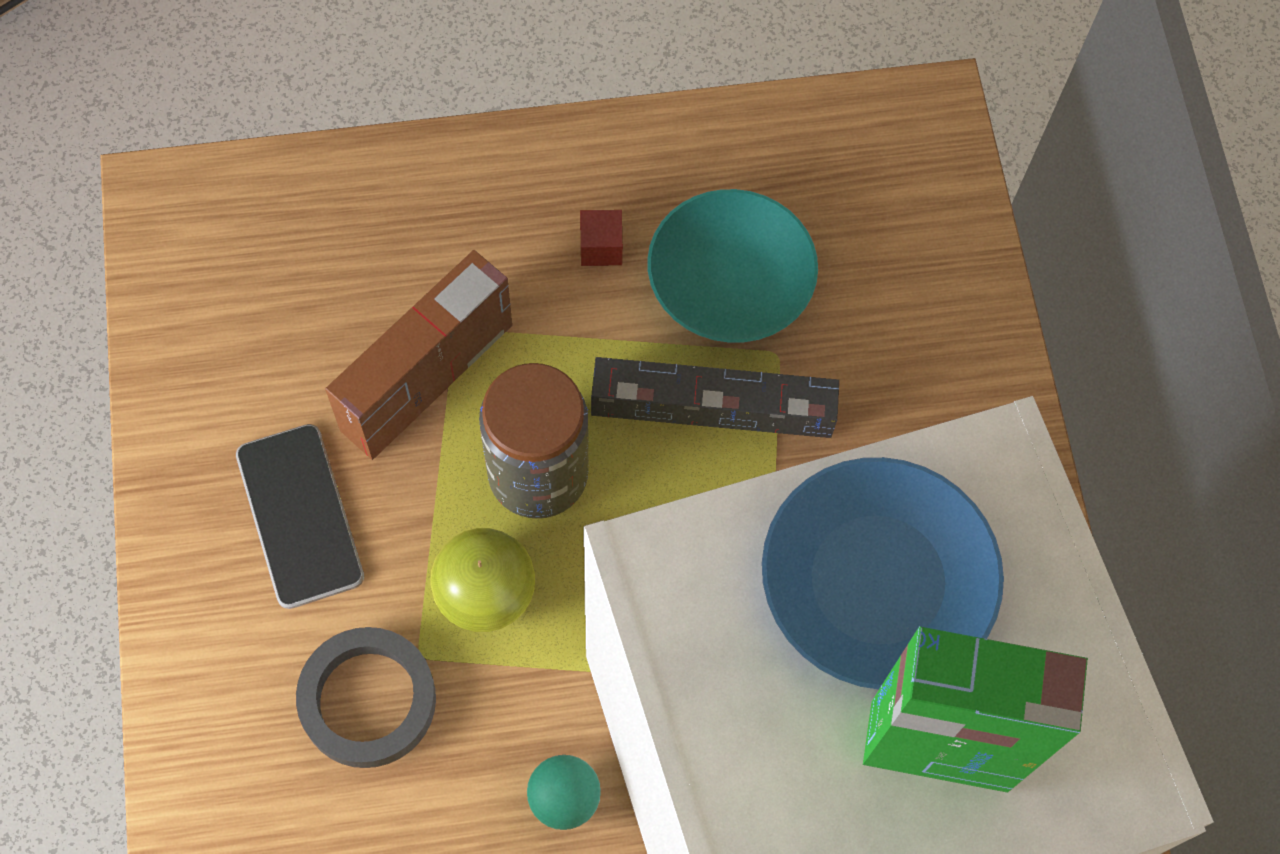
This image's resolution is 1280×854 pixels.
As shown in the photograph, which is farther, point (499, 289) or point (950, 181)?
point (950, 181)

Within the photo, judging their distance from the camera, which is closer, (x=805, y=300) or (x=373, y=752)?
(x=373, y=752)

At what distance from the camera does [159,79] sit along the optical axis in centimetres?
269.3

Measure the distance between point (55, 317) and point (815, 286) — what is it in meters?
1.403

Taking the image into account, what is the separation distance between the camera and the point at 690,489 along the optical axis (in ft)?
4.939

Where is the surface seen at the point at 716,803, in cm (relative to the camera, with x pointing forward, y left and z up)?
(108.0, -4.6, -22.6)

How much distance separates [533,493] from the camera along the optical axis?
1.429 metres

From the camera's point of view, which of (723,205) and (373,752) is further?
(723,205)

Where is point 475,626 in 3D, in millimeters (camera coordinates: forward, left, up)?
(1410, 129, -156)

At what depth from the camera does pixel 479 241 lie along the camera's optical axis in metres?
1.587

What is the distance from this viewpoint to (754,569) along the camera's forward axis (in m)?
1.135

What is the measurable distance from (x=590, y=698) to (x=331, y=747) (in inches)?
8.14

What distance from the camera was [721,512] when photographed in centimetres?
114.8

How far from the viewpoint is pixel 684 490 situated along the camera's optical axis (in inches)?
59.25

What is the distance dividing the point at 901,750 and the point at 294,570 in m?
0.612

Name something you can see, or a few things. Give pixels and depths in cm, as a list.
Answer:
- box (974,710): 92.6 cm
- plate (878,565): 113.3 cm

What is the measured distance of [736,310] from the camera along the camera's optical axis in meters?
1.564

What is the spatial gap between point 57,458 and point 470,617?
126.3cm
